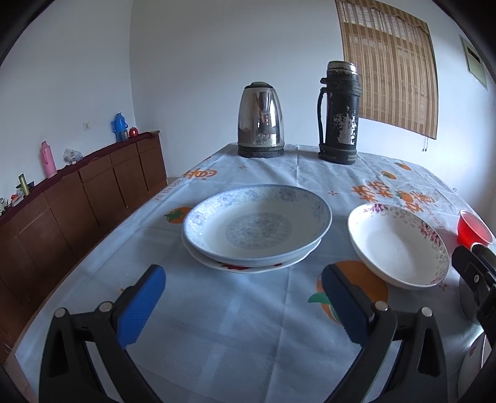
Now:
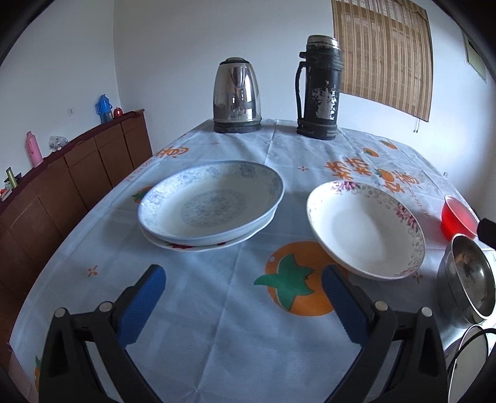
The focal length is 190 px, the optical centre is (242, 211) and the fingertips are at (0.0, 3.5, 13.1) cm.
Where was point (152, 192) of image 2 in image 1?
[194, 213]
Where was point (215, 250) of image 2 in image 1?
[269, 271]
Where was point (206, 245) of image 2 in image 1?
[263, 266]
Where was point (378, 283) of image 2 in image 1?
[412, 292]
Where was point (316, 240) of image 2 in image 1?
[359, 260]
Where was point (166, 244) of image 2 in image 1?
[220, 265]
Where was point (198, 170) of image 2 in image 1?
[237, 192]
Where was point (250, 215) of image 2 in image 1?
[301, 237]
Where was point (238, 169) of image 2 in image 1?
[278, 192]
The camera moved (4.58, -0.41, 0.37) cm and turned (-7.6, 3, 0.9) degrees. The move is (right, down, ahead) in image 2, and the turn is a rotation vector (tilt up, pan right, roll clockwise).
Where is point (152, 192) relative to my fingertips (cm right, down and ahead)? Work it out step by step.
Match in image 1: (194, 213)
Lens distortion: too large to triangulate
Depth ≈ 24.0 cm
Right of the camera ≈ -12.4 cm
Down from the camera ≈ -2.6 cm
From the fingertips = (right, down, depth) - fingertips = (-12.4, -2.6, 24.0) - (0.0, 3.5, 13.1) = (-12.4, -6.1, 10.9) cm
Between the fingers? no
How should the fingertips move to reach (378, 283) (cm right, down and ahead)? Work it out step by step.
Match in image 1: (412, 292)
Lens distortion: too large to triangulate
Depth ≈ 15.7 cm
Right of the camera ≈ 14.9 cm
Down from the camera ≈ 7.8 cm
From the fingertips = (right, down, depth) - fingertips = (14.9, 7.8, 15.7) - (0.0, 3.5, 13.1) = (14.9, 4.3, 2.6) cm
Between the fingers? no
